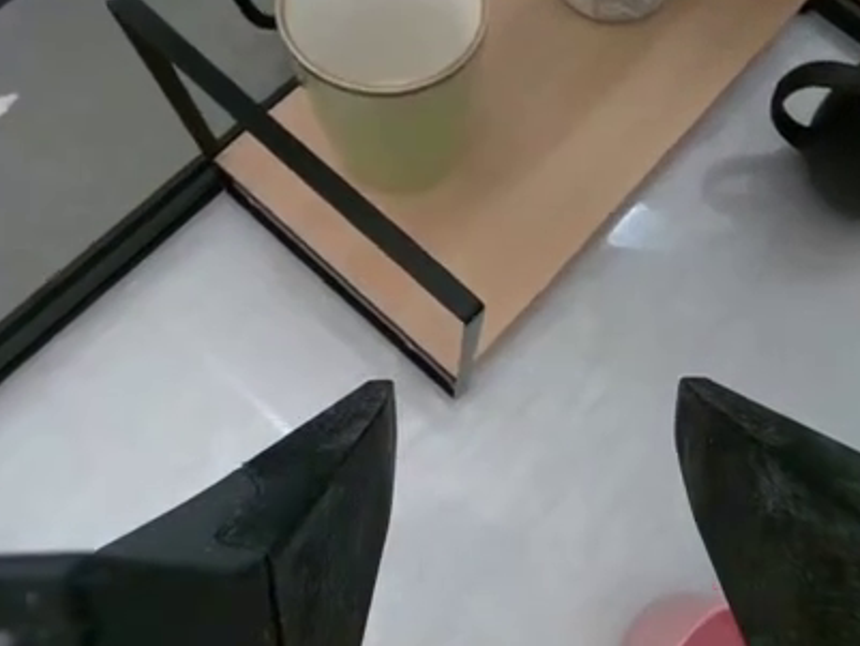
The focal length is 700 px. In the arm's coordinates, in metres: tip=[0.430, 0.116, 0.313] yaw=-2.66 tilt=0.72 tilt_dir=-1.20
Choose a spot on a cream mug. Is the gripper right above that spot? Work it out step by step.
Cream mug: pixel (382, 7)
Going straight down, the gripper lands at: (442, 520)
Gap right in the image: about -0.041 m
Gap up in the image: about 0.220 m
Image right, in the arm's axes = (cos(yaw), sin(yaw)) = (cos(-2.66), sin(-2.66)) = (-0.886, -0.463)
Image up, in the arm's axes = (-sin(yaw), cos(yaw)) = (0.463, -0.886)
Move = gap right * image right + gap up * image up = -0.041 * (-0.886, -0.463) + 0.220 * (0.463, -0.886) = (0.138, -0.176) m
Goal = tip + move = (0.430, 0.116) + (0.138, -0.176) = (0.568, -0.060) m
Distance to move = sqrt(0.138^2 + (-0.176)^2) = 0.224 m
Lined up (within 0.02 m)? 0.224 >= 0.02, so no
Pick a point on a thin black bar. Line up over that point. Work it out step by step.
Thin black bar: pixel (155, 39)
Going straight down, the gripper lands at: (442, 520)
Gap right in the image: about -0.131 m
Gap up in the image: about 0.175 m
Image right, in the arm's axes = (cos(yaw), sin(yaw)) = (cos(-2.66), sin(-2.66)) = (-0.886, -0.463)
Image up, in the arm's axes = (-sin(yaw), cos(yaw)) = (0.463, -0.886)
Move = gap right * image right + gap up * image up = -0.131 * (-0.886, -0.463) + 0.175 * (0.463, -0.886) = (0.197, -0.094) m
Goal = tip + move = (0.430, 0.116) + (0.197, -0.094) = (0.627, 0.022) m
Distance to move = sqrt(0.197^2 + (-0.094)^2) = 0.218 m
Lined up to begin with (within 0.02 m)? 0.218 >= 0.02, so no
